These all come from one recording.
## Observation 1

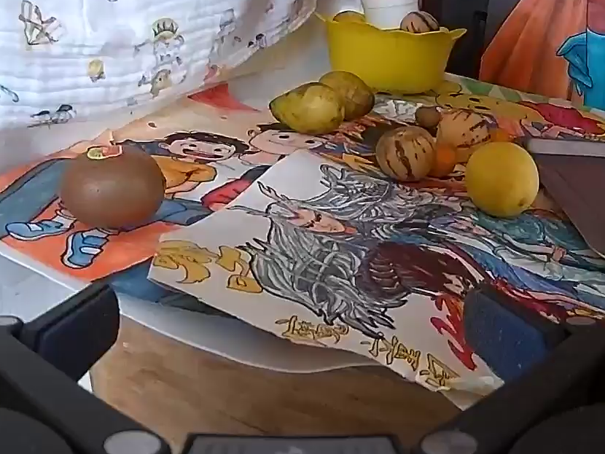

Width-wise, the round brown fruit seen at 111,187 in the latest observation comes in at 4.4 cm.
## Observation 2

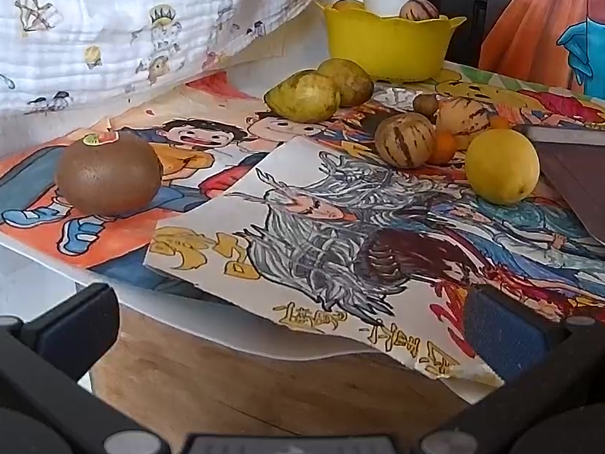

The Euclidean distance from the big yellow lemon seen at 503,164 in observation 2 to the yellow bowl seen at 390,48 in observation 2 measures 36.4 cm.
